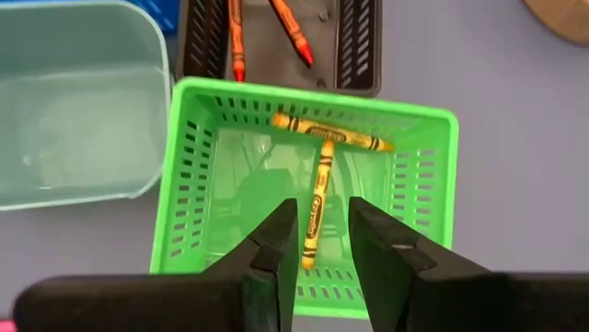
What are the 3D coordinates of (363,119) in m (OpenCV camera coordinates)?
(0.041, -0.027, 0.177)

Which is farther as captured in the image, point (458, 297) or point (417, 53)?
point (417, 53)

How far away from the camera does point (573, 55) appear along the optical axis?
232 mm

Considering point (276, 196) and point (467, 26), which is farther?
point (467, 26)

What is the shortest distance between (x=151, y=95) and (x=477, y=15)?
0.252m

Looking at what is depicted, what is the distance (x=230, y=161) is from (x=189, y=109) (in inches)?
2.18

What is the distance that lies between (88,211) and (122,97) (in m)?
0.082

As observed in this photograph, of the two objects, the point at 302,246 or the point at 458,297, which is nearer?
the point at 458,297

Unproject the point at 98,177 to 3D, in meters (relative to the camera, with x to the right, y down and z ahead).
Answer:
(-0.133, 0.008, 0.204)

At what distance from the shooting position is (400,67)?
0.224m

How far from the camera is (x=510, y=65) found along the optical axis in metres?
0.229

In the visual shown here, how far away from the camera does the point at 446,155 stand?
0.164 m

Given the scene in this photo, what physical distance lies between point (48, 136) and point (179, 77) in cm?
11.9

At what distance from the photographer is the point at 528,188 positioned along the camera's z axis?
0.221m

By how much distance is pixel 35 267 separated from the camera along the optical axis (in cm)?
19.9

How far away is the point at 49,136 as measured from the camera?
0.667 ft

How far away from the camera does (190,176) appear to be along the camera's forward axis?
17.0 centimetres

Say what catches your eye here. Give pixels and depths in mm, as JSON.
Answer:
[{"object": "bright green slotted tray", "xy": [433, 184], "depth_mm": 173}]
